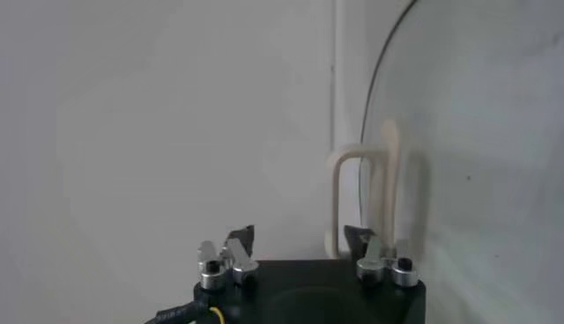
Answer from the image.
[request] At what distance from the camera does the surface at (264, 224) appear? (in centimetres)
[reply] 56.2 centimetres
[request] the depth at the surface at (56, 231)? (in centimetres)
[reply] 55.9 centimetres
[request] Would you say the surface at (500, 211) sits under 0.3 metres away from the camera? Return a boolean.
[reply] true
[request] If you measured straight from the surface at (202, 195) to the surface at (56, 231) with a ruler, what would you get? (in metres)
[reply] 0.298 metres
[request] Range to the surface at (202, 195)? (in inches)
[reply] 21.5 inches
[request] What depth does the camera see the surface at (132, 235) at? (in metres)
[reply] 0.562 metres
